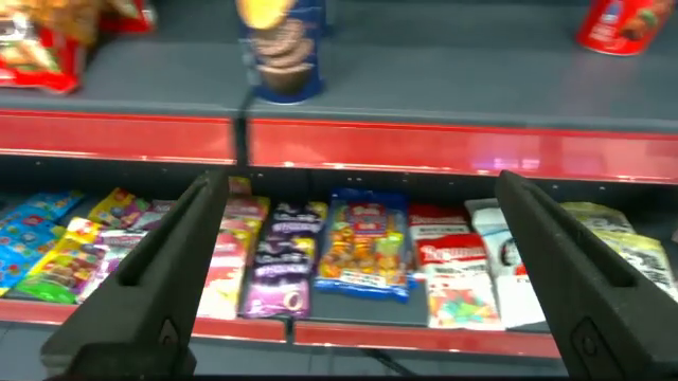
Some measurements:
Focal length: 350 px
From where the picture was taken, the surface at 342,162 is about 11.6 in away.
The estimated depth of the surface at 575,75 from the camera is 13.4 in.
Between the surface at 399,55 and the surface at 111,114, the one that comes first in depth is the surface at 111,114.
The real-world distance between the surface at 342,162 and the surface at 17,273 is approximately 28.7 in.
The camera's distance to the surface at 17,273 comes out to 25.7 in.
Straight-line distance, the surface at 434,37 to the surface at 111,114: 13.7 in.
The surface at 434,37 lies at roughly 15.9 in from the camera.
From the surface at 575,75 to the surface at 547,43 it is 3.0 in.
